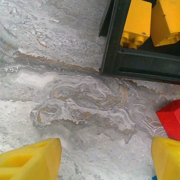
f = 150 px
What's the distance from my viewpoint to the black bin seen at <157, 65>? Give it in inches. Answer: 5.1 inches.
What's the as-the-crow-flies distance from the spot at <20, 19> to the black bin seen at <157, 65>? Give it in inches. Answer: 5.8 inches.
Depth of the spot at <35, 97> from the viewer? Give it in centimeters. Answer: 14.8 centimeters.
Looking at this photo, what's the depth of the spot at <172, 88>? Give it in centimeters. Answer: 16.9 centimeters.
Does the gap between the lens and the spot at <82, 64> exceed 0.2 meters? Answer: No.
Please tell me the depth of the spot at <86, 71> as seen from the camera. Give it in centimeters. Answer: 15.9 centimeters.
